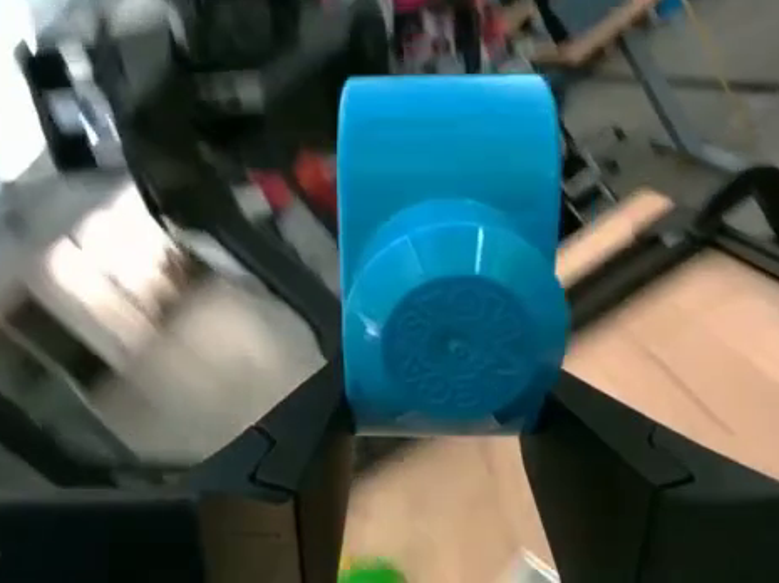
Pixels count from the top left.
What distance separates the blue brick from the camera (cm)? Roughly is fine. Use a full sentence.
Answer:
The distance between the lens and the blue brick is 7cm.
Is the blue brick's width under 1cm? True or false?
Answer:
false
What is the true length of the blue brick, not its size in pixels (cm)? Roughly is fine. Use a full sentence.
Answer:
In the real world, the longest dimension of the blue brick is about 6cm.
